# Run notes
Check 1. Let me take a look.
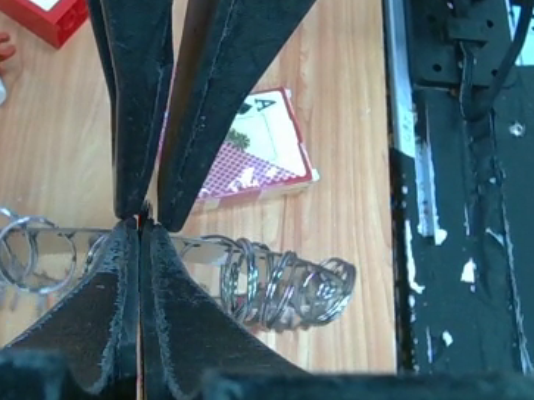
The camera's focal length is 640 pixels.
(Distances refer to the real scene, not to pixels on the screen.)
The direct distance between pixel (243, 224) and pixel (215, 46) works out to 11.4in.
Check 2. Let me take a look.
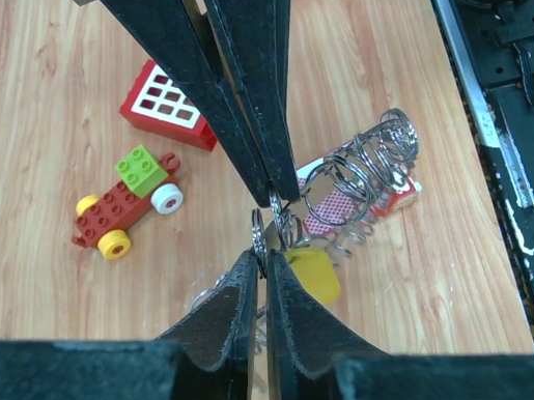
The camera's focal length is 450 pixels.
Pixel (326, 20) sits 17.6in from the camera.
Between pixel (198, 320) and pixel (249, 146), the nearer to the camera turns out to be pixel (198, 320).
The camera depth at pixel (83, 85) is 19.9in.
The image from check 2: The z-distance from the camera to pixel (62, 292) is 16.5in.
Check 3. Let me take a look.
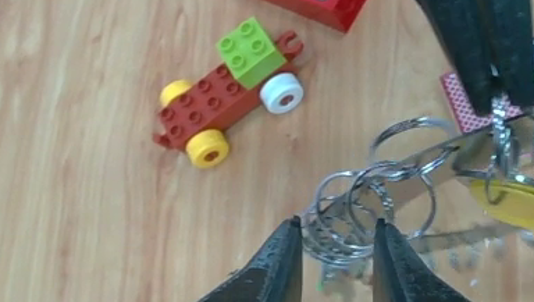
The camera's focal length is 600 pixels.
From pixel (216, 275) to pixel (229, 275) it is 0.4in.
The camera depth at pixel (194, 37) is 18.6in.
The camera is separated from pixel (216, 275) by 15.8in.
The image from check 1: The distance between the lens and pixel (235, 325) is 3.6in.
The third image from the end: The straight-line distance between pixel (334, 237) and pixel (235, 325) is 12.6in.
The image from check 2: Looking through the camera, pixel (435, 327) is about 12.7in away.
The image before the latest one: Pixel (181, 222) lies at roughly 16.2in from the camera.
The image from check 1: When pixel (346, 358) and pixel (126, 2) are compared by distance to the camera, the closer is pixel (126, 2).
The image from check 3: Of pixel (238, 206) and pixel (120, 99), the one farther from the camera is pixel (120, 99).
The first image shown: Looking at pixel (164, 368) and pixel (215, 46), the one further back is pixel (215, 46).
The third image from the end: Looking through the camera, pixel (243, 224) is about 15.8in away.
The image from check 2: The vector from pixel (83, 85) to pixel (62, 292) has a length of 9.2in.
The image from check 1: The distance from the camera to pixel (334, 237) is 16.1in.
